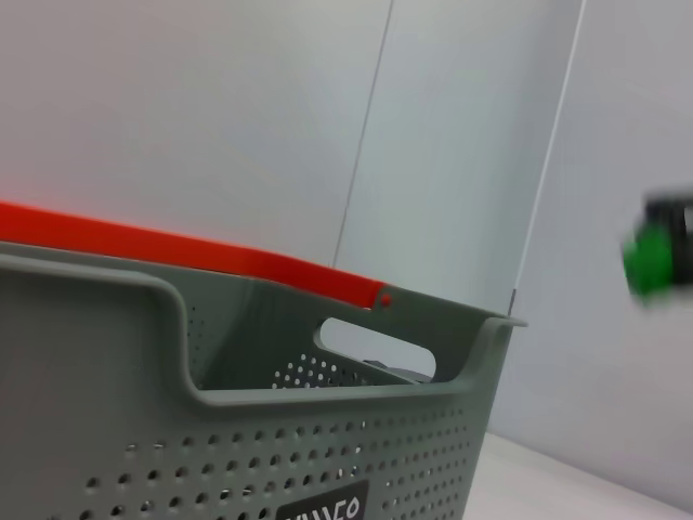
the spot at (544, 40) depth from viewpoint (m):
0.857
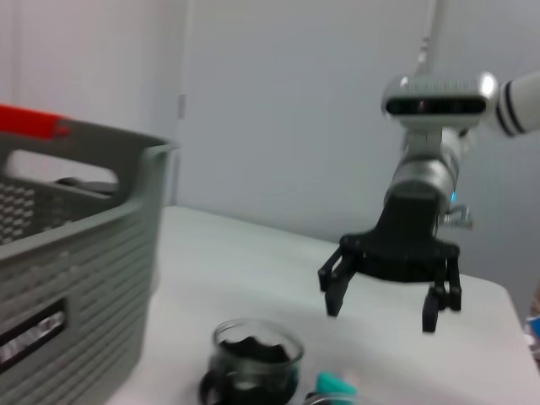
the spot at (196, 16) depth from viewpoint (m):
0.895
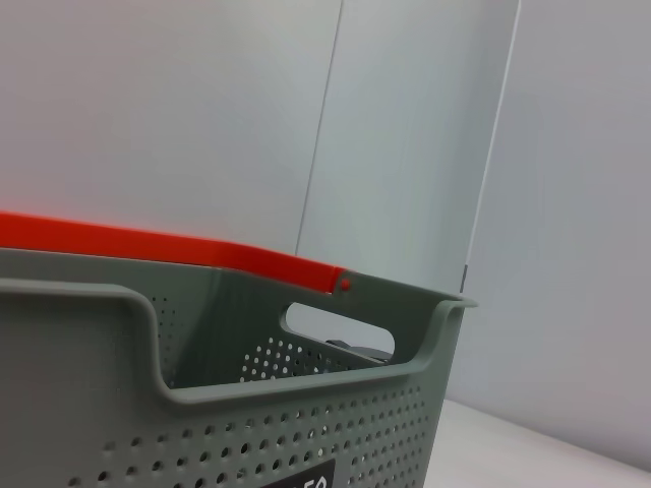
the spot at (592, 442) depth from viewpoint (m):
0.839
